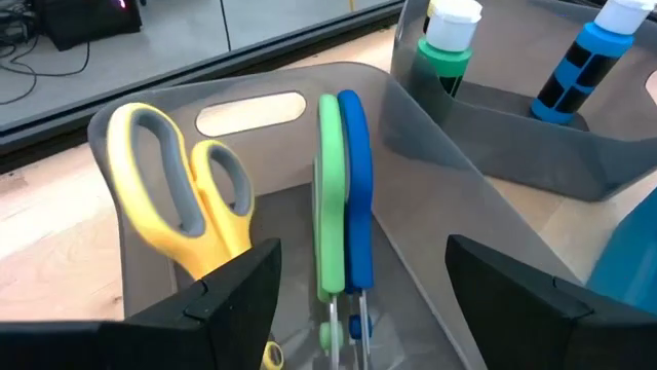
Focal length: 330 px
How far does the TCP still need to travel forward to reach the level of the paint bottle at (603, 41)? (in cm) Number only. 16
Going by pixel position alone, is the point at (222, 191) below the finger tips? no
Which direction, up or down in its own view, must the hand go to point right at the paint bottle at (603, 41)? up
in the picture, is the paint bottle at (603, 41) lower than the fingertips no
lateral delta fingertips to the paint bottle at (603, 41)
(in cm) 18 right
